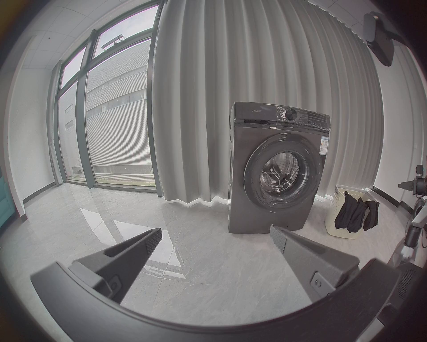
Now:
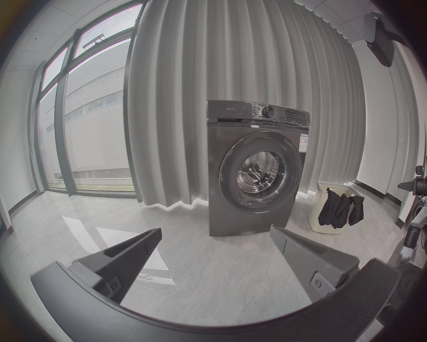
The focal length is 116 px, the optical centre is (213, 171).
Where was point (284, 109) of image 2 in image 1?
[306, 112]
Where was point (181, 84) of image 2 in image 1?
[204, 85]
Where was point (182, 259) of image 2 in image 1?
[201, 253]
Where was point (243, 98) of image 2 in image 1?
[265, 100]
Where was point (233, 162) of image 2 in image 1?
[257, 161]
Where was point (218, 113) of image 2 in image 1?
[244, 114]
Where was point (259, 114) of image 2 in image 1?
[283, 116]
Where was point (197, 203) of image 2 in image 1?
[216, 201]
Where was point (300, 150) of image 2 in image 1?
[321, 153]
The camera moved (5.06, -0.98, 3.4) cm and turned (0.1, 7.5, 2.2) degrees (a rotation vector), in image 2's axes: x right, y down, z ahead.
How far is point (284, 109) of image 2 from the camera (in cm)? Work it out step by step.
Match in image 1: (306, 112)
Lens distortion: too large to triangulate
Depth ≈ 49.7 cm
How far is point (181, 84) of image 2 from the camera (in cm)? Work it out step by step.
Match in image 1: (204, 85)
Lens distortion: too large to triangulate
Depth ≈ 74.1 cm
